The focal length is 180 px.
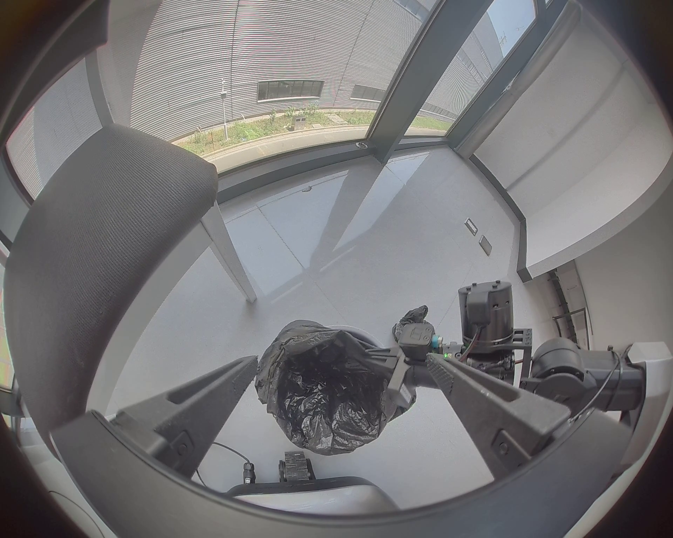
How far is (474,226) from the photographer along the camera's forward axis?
3.547ft

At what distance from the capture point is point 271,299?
533 millimetres

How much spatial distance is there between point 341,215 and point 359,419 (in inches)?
26.74

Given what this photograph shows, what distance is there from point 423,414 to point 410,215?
87.9 cm

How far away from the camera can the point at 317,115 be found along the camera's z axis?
0.638 metres

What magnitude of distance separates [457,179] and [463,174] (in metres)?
0.240

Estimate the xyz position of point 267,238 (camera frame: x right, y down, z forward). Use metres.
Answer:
(-0.239, -0.110, 0.603)

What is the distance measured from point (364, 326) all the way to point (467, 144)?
2.306 m

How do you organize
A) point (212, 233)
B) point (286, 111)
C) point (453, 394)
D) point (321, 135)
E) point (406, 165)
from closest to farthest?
point (453, 394) < point (212, 233) < point (286, 111) < point (321, 135) < point (406, 165)

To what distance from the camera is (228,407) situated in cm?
6.3

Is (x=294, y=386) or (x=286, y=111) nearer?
(x=294, y=386)

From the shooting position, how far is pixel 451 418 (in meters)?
0.501

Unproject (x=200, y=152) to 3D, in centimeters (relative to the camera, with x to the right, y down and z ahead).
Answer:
(-45.8, -39.5, 45.6)

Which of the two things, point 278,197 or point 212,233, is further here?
point 278,197

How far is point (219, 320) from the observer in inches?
18.15

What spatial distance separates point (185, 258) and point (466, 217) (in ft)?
4.791

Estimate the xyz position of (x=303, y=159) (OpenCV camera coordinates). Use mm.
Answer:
(-144, -480, 715)

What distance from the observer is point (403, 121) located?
0.743 meters

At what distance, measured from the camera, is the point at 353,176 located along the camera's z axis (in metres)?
0.858

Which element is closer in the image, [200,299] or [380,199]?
[200,299]

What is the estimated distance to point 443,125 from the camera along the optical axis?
4.566 ft

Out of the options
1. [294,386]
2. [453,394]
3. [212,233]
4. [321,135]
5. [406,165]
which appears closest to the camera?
[453,394]

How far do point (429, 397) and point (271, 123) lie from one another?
45.90 inches
